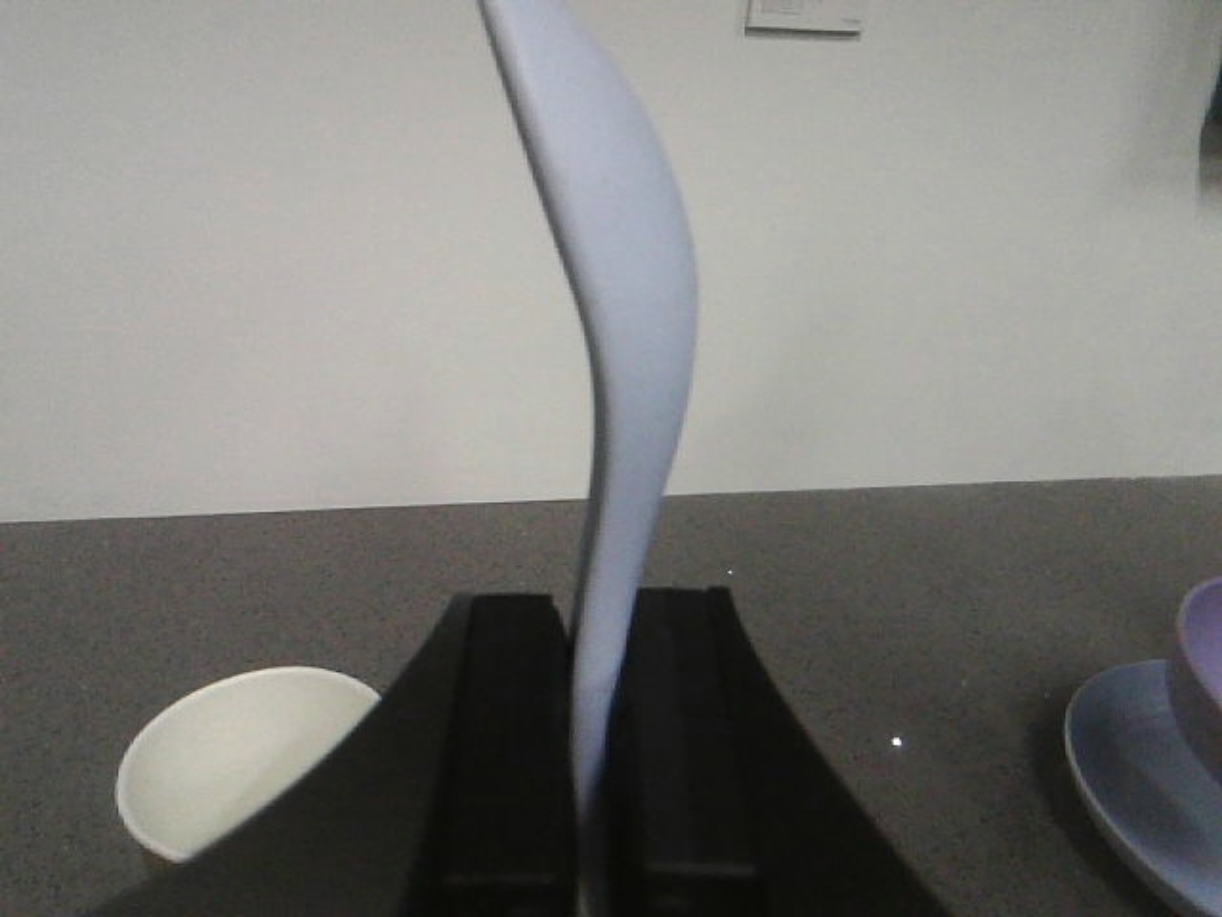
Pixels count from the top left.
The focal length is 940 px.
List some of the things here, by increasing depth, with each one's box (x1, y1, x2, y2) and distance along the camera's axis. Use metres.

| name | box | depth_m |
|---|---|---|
| white bowl | [115, 667, 378, 864] | 0.343 |
| purple bowl | [1167, 577, 1222, 781] | 0.393 |
| blue plate | [1064, 659, 1222, 917] | 0.484 |

